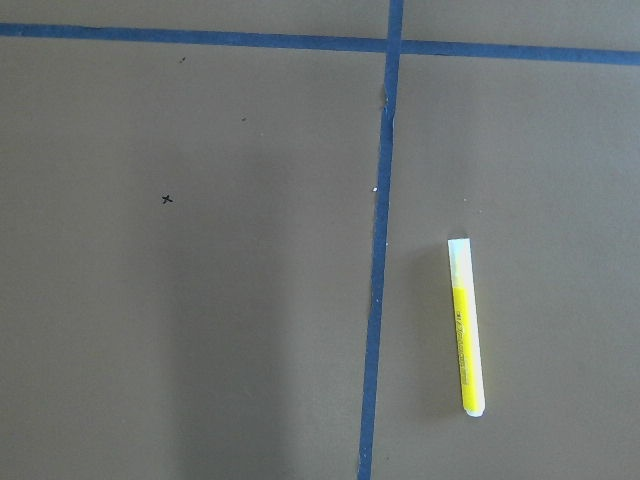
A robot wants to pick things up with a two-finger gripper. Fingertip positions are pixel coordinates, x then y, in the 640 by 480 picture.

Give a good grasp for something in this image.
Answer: [[440, 330], [490, 326]]

